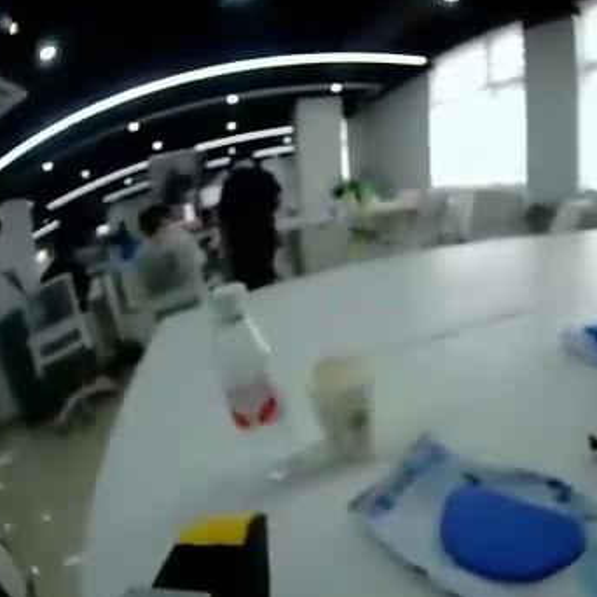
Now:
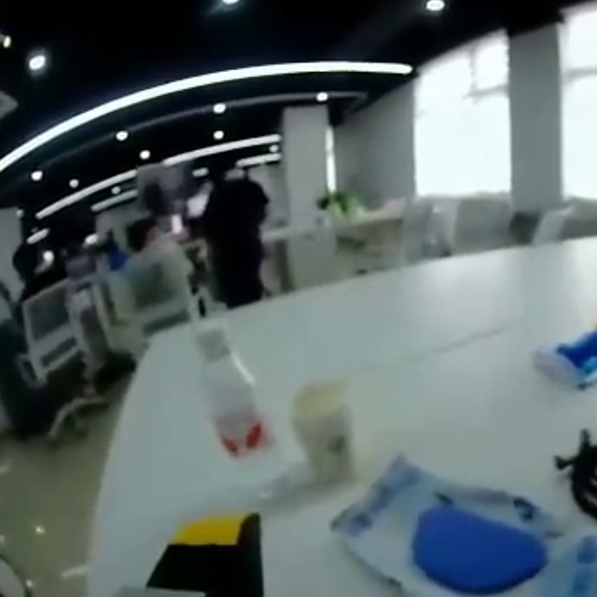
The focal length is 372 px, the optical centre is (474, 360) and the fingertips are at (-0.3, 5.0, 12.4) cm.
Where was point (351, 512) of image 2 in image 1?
[372, 492]
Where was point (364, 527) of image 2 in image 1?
[386, 509]
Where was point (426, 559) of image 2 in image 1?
[455, 544]
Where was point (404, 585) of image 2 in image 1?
[430, 573]
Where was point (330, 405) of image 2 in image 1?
[350, 379]
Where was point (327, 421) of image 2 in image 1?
[347, 395]
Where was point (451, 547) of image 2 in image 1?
[481, 531]
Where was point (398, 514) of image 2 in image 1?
[423, 495]
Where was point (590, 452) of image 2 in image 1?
out of view
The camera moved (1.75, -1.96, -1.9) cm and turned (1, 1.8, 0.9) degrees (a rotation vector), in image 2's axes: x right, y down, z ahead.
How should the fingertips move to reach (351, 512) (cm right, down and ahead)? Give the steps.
Same point in image 1: (372, 492)
Lens distortion: too large to triangulate
Depth by eye ≈ 28.2 cm
Right of the camera ≈ -10.3 cm
Down from the camera ≈ 12.8 cm
From the fingertips = (right, down, depth) - fingertips = (-10.3, 12.8, 28.2) - (-0.3, 5.0, 12.4) = (-10.0, 7.8, 15.8) cm
Between the fingers? no
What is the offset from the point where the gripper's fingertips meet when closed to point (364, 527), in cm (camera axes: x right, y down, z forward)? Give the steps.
Same point in image 1: (386, 509)
Lens distortion: too large to triangulate
Depth by eye ≈ 27.6 cm
Right of the camera ≈ -9.1 cm
Down from the camera ≈ 13.8 cm
From the fingertips = (right, down, depth) - fingertips = (-9.1, 13.8, 27.6) - (-0.3, 5.0, 12.4) = (-8.8, 8.8, 15.2) cm
Between the fingers? no
